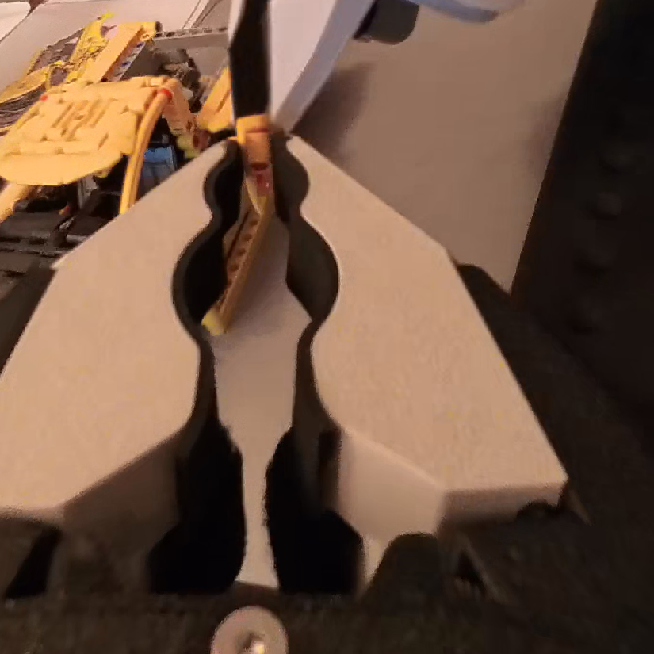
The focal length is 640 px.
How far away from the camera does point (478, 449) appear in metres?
0.075

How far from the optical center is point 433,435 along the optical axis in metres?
0.076

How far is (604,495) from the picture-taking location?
0.073 meters

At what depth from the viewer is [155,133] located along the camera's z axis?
0.246m

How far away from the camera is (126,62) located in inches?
11.83

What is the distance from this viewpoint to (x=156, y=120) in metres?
0.227

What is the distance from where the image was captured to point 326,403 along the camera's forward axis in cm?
7.8

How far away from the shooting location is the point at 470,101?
285 mm

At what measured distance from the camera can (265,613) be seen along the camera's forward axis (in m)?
0.058
